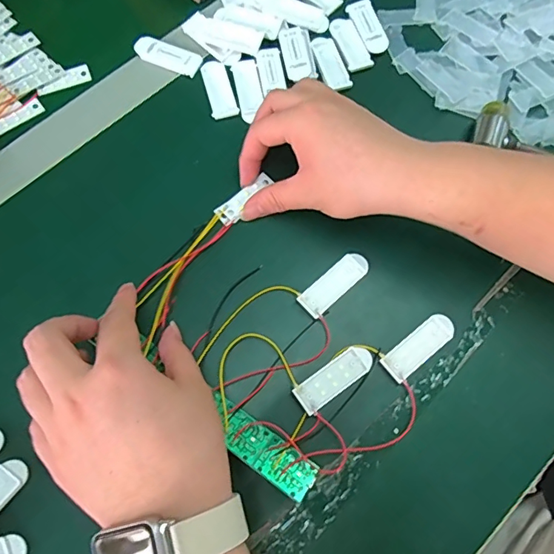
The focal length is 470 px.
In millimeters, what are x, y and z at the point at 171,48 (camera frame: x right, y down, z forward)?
(-89, -193, 395)

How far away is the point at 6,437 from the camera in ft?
0.987

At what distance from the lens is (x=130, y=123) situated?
376mm

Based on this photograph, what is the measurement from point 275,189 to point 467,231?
13.2cm

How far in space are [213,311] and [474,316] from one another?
7.25 inches

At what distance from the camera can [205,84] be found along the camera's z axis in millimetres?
386

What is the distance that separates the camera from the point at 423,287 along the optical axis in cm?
33.7

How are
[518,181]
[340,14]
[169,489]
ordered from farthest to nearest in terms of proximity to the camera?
[340,14], [518,181], [169,489]

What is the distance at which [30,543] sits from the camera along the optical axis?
284 mm

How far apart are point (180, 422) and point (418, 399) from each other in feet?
0.525

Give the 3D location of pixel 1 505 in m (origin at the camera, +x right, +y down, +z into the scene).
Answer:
(-0.165, 0.137, 0.280)

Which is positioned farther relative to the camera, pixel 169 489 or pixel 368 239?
pixel 368 239

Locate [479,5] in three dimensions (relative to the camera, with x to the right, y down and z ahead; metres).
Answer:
(0.180, -0.240, 0.414)

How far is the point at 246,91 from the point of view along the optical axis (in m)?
0.385

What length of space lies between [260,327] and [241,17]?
0.868ft

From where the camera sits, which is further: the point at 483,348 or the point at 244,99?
the point at 244,99

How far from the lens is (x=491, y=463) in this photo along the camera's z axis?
300 mm

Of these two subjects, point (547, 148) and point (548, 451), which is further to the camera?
point (547, 148)

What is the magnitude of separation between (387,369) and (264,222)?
0.137 meters

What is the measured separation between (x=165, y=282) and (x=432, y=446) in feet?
0.688

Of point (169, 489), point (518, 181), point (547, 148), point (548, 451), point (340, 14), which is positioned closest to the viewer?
point (169, 489)

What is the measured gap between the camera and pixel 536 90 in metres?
0.384

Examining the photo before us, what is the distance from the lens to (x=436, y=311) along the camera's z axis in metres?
0.332
